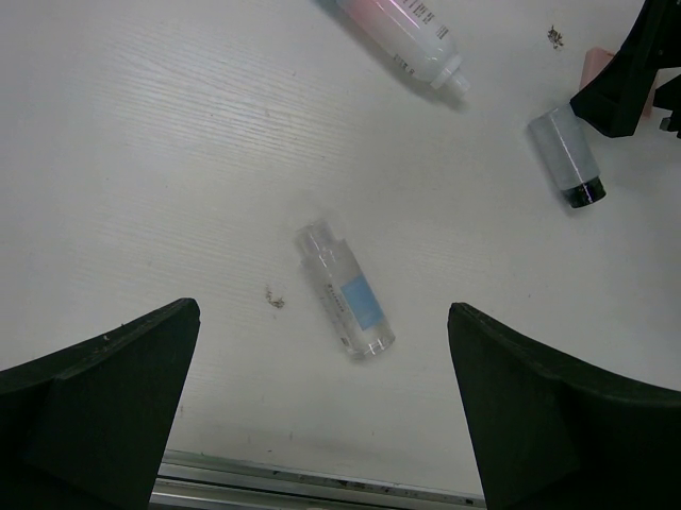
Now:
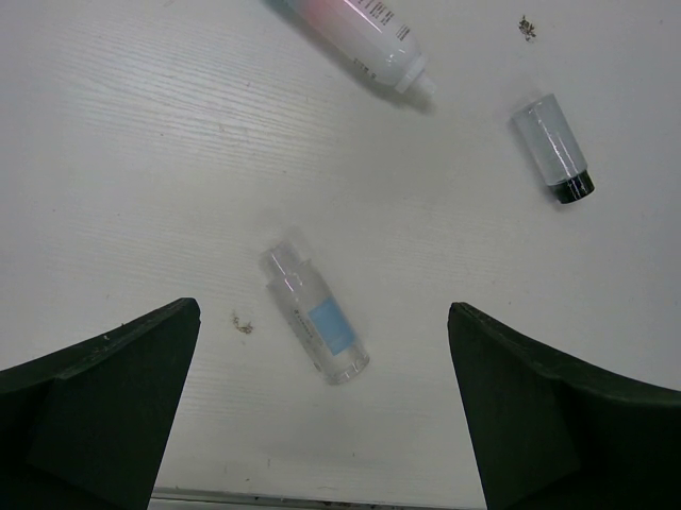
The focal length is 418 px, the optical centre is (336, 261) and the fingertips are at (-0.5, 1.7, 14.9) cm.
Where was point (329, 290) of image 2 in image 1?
[360, 269]
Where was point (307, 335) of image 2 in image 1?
[338, 308]
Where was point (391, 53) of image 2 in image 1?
[429, 51]
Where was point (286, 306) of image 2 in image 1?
[319, 281]
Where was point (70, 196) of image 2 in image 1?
[124, 167]
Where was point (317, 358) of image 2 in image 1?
[346, 332]
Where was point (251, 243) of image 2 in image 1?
[288, 222]
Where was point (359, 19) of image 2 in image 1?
[402, 18]
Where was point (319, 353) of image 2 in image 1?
[349, 327]
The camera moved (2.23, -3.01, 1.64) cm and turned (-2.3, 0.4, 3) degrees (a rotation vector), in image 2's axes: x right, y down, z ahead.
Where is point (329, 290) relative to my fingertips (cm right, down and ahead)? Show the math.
Same point in image 1: (360, 269)
Lens distortion: small
Without the rotation = (360, 269) rotated by (2.3, -0.4, -3) degrees = (357, 251)
Disparity in y = 251 - 290 = -39 px
Pixels from centre = 251 - 261 = -10 px
Depth = (focal length * move down - pixels from centre * move ahead) / disparity = (418 * (-3.01) - (-10) * 1.64) / (-39) = (-1258.18 - (-16.4)) / (-39) = -1241.78 / (-39) = 31.8 cm
Right of the camera = (x - centre x) * depth / focal length = (329 - 336) * 31.8 / 418 = -0.5 cm
Down from the camera = (y - centre y) * depth / focal length = (290 - 261) * 31.8 / 418 = 2.2 cm
From the fingertips = (right, down, depth) - fingertips = (-0.5, 2.2, 31.8) - (-0.5, 1.7, 14.9) = (0.0, 0.5, 16.9) cm
If I closed now, would that point be between the fingertips? no
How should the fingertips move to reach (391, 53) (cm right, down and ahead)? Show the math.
Same point in image 1: (429, 51)
Lens distortion: small
Without the rotation = (429, 51) rotated by (2.3, -0.4, -3) degrees = (416, 25)
Disparity in y = 25 - 53 = -28 px
Pixels from centre = 25 - 261 = -236 px
Depth = (focal length * move down - pixels from centre * move ahead) / disparity = (418 * (-3.01) - (-236) * 1.64) / (-28) = (-1258.18 - (-387.04)) / (-28) = -871.14 / (-28) = 31.1 cm
Right of the camera ~ 4.1 cm
Down from the camera ~ -15.6 cm
From the fingertips = (right, down, depth) - fingertips = (4.1, -15.6, 31.1) - (-0.5, 1.7, 14.9) = (4.6, -17.3, 16.2) cm
If I closed now, would that point be between the fingertips? no
